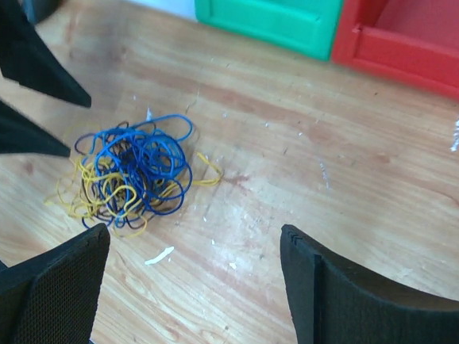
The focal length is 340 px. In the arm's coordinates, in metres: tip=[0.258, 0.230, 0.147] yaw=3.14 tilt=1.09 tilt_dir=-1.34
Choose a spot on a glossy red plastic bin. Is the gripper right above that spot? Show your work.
Glossy red plastic bin: pixel (451, 51)
Going straight down, the gripper lands at: (271, 239)
Offset right in the image ≈ 0.121 m
Offset up in the image ≈ 0.106 m
Image right, in the arm's axes = (cos(yaw), sin(yaw)) = (cos(3.14), sin(3.14)) = (-1.000, 0.002)
Image up, in the arm's axes = (-sin(yaw), cos(yaw)) = (-0.002, -1.000)
Move = offset right × image right + offset up × image up = 0.121 × (-1.000, 0.002) + 0.106 × (-0.002, -1.000) = (-0.121, -0.106) m
Target = tip + move = (0.258, 0.230) + (-0.121, -0.106) = (0.137, 0.124) m
Distance to move = √((-0.121)² + (-0.106)²) = 0.161 m
Lined up (within 0.02 m)? 0.161 ≥ 0.02, so no
